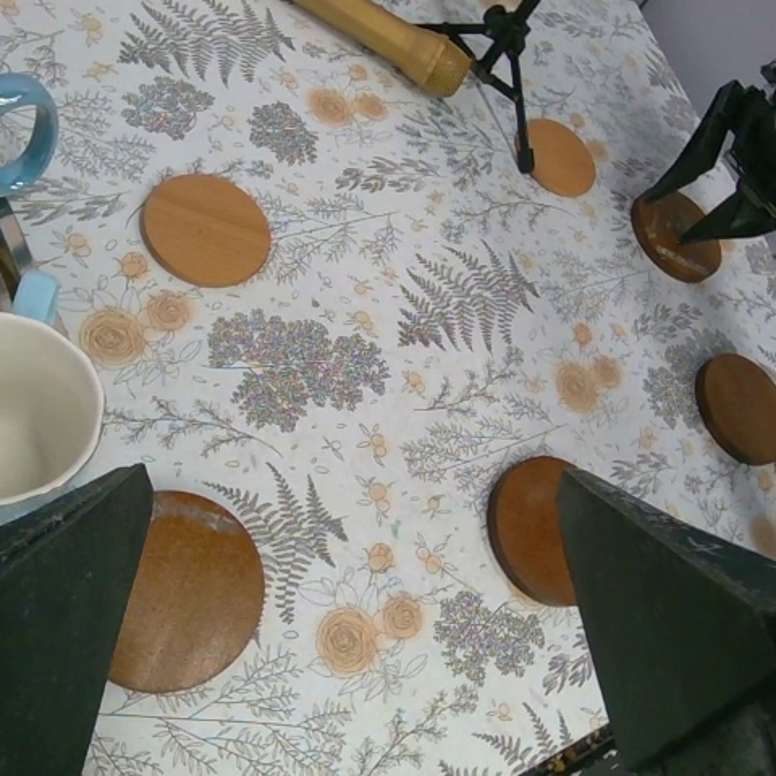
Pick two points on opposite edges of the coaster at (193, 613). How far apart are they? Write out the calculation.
True span ≈ 10.2 cm
Edges: (172, 690), (220, 507)
Apparent span = √((220 − 172)² + (690 − 507)²) = 189 px
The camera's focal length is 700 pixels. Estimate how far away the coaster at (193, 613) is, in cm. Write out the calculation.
Depth = focal length × true span ÷ apparent span = 700 × 10.2 ÷ 189 = 37.8 cm
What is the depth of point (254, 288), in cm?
49.1
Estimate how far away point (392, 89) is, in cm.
62.6
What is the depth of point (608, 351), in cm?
61.1
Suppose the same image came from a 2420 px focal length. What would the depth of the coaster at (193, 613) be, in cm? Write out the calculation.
Depth = focal length × true span ÷ apparent span = 2420 × 10.2 ÷ 189 = 130.6 cm
